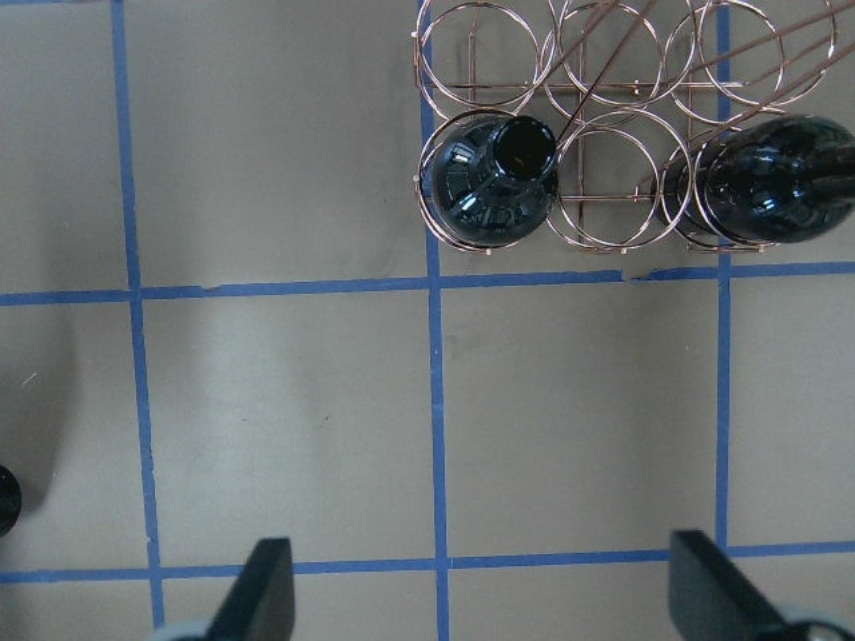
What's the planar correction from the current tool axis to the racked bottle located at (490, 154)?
The sideways and vertical offset from the gripper's axis to the racked bottle located at (490, 154) is 1.2 centimeters right and 11.7 centimeters up.
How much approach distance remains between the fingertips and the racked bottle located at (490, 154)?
Counting only the direction the gripper points, the racked bottle located at (490, 154) is ahead of the jaw tips by 10.0 centimeters.
